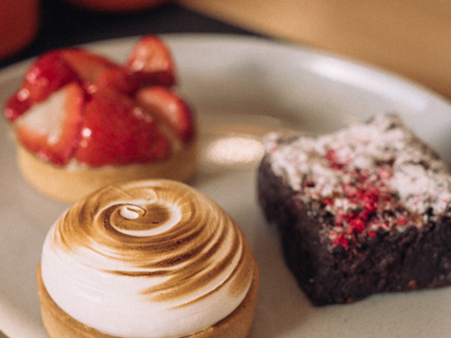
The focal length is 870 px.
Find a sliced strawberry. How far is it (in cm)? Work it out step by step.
Pixel: (119, 132)
Endpoints: (84, 120), (169, 150)
Size in pixels = √((169 - 84)² + (150 - 120)²) = 90 px
True size ≈ 3.7 cm
Depth = focal length · true size / size in pixels = 870 · 3.7 / 90 = 35.8 cm
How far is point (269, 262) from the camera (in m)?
0.35
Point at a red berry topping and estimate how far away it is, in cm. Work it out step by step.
Pixel: (100, 107)
Endpoints: (4, 111), (186, 104)
Size in pixels = √((186 - 4)² + (111 - 104)²) = 182 px
True size ≈ 7.7 cm
Depth = focal length · true size / size in pixels = 870 · 7.7 / 182 = 36.8 cm
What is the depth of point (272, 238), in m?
0.36
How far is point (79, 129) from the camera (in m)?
0.35
